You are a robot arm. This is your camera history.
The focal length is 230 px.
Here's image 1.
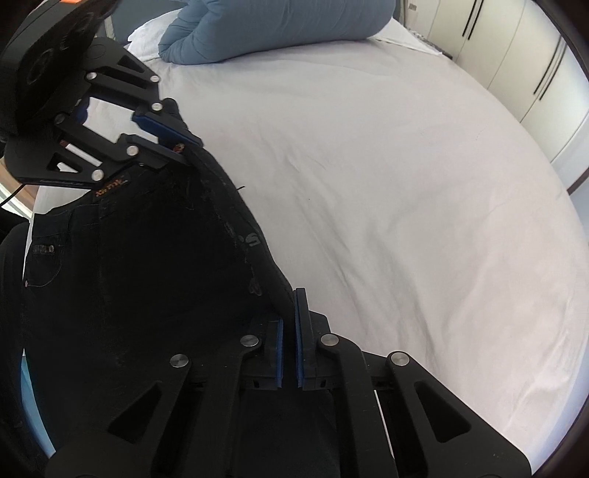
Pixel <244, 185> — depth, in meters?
0.358 m.
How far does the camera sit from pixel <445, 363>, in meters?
0.245 m.
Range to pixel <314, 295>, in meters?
0.290 m.
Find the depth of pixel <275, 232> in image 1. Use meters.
0.326 m.
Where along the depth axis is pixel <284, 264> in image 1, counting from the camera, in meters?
0.309 m.
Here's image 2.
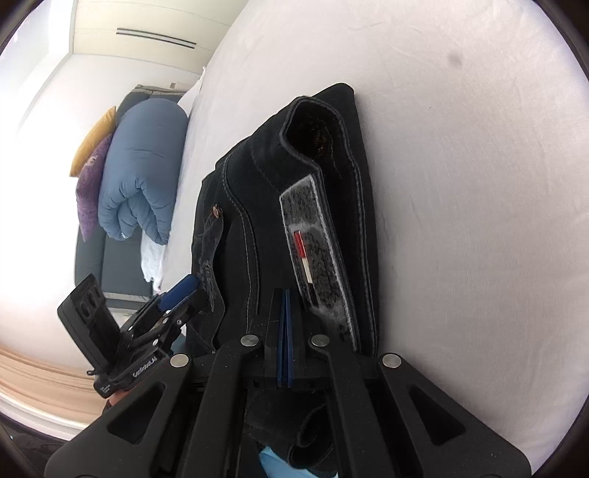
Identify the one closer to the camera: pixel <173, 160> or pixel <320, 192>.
Pixel <320, 192>.
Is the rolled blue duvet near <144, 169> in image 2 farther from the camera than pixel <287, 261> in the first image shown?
Yes.
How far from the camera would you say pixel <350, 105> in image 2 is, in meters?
0.120 m.
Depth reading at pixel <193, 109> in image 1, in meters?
0.443 m.
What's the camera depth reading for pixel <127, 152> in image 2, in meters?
0.773 m.
